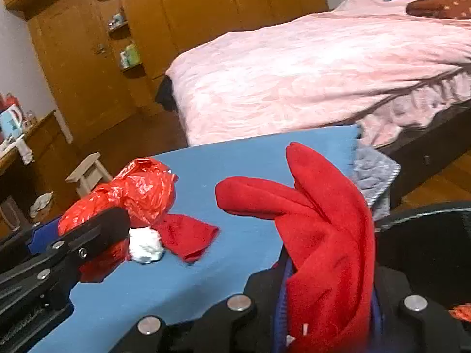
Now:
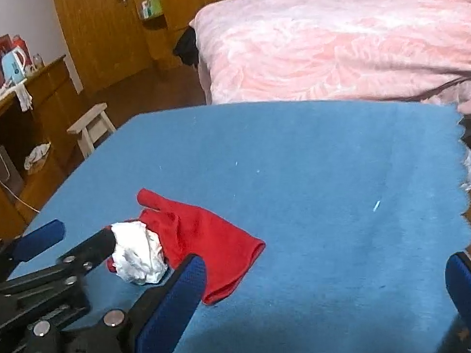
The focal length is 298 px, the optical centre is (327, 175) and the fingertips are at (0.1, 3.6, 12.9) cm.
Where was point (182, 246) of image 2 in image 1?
[171, 236]
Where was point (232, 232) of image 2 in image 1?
[200, 225]
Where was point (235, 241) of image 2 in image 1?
[201, 229]
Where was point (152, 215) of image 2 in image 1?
[152, 221]
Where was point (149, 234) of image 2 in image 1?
[152, 231]
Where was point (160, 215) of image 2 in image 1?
[158, 220]
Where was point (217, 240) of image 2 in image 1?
[191, 230]
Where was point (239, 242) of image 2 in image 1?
[204, 229]
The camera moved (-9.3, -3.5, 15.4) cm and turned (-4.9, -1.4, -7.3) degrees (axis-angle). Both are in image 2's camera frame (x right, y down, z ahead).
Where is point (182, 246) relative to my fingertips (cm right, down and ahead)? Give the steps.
In image 1: (171, 236)
Lens distortion: significant, but it mostly cancels in the depth
Corrected for the turn = (171, 236) rotated by (4.9, 1.4, 7.3) degrees = (177, 190)
Shift in y = 190 - 246 = -56 px
Pixels from centre = 190 - 175 = 15 px
Depth = (focal length * move down - pixels from centre * move ahead) / shift = (298 * (-3.5) - 15 * 15.4) / (-56) = (-1043 - 231) / (-56) = -1274 / (-56) = 22.8 cm
Right of the camera ≈ -12.4 cm
Down from the camera ≈ 6.1 cm
From the fingertips = (right, down, depth) - fingertips = (-12.4, 6.1, 22.8) - (0.1, 3.6, 12.9) = (-12.5, 2.5, 9.9) cm
Would the fingertips close on that exact spot? no
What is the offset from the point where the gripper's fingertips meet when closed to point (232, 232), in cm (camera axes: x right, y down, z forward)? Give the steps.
In image 1: (200, 225)
Lens distortion: significant, but it mostly cancels in the depth
Corrected for the turn = (200, 225) rotated by (4.9, 1.4, 7.3) degrees = (206, 183)
Shift in y = 183 - 232 = -49 px
Pixels from centre = 183 - 175 = 8 px
Depth = (focal length * move down - pixels from centre * move ahead) / shift = (298 * (-3.5) - 8 * 15.4) / (-49) = (-1043 - 123.2) / (-49) = -1166.2 / (-49) = 23.8 cm
Right of the camera ≈ -7.9 cm
Down from the camera ≈ 4.8 cm
From the fingertips = (right, down, depth) - fingertips = (-7.9, 4.8, 23.8) - (0.1, 3.6, 12.9) = (-8.0, 1.2, 10.9) cm
Would the fingertips close on that exact spot? no
